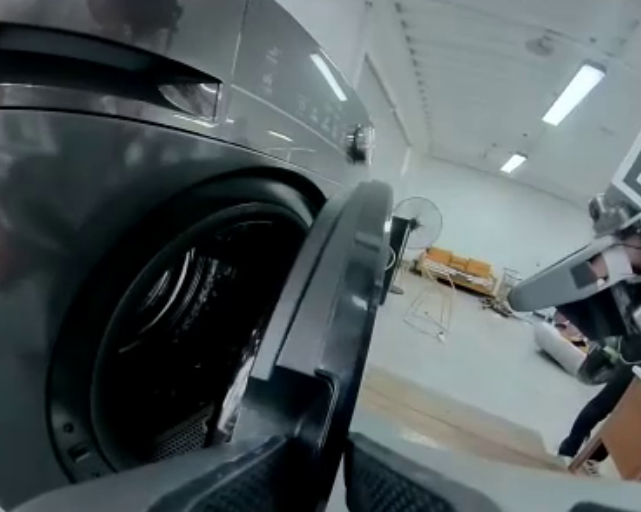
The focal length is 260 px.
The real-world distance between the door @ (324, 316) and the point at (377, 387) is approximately 129 cm.
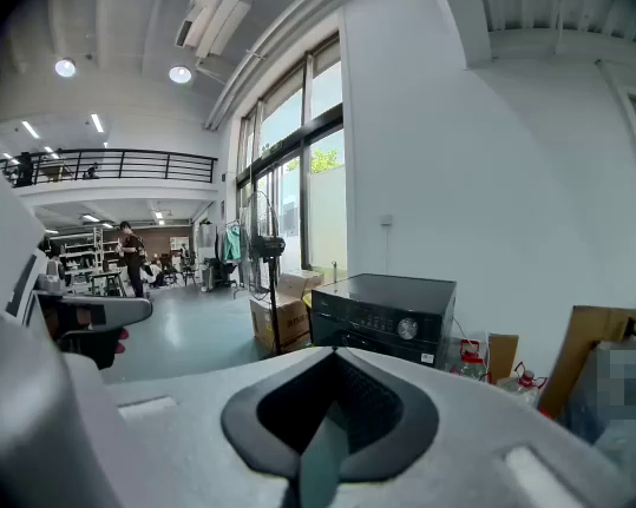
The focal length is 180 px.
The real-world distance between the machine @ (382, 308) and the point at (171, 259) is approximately 649 cm.
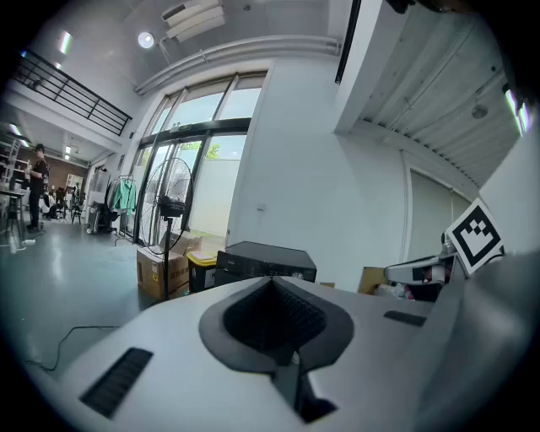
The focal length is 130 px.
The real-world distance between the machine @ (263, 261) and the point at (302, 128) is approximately 165 cm.
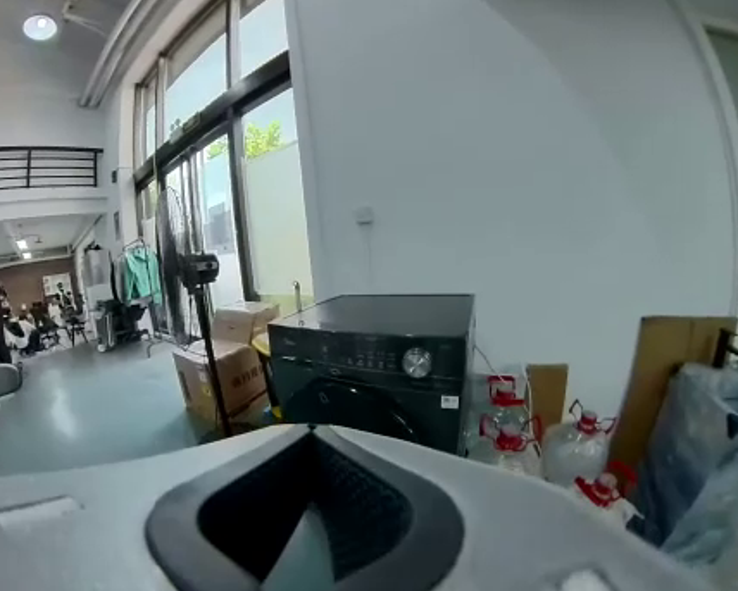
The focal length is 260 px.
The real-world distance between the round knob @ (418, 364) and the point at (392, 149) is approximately 110 cm.
